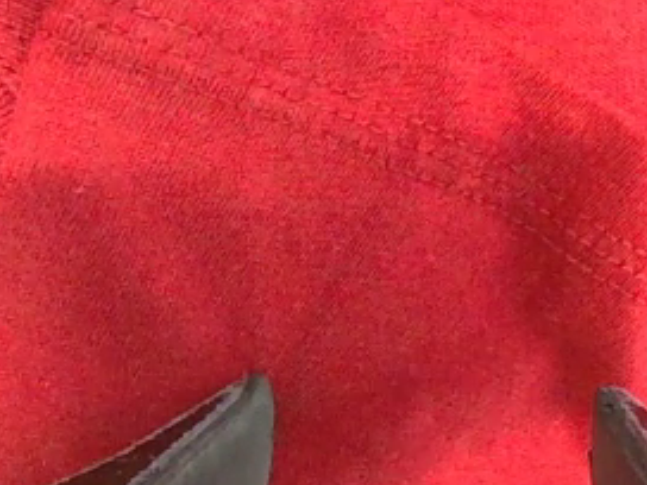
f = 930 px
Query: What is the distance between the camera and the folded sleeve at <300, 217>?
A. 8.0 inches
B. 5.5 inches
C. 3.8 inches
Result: B
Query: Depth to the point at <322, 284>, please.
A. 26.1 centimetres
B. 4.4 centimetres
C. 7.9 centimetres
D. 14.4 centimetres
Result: D
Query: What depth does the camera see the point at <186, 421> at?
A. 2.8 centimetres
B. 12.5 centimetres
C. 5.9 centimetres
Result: B
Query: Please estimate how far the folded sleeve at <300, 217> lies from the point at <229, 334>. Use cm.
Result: 2.1 centimetres
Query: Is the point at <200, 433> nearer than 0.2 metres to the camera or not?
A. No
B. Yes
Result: B
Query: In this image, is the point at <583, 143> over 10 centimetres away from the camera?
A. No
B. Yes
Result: B
